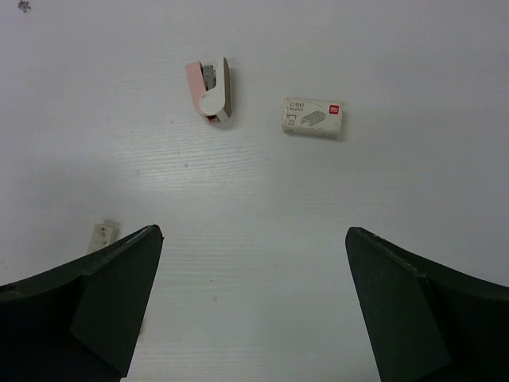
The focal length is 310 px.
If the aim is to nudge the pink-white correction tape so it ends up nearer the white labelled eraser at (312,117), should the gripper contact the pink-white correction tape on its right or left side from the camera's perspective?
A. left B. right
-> A
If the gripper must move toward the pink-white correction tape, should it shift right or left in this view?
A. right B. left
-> B
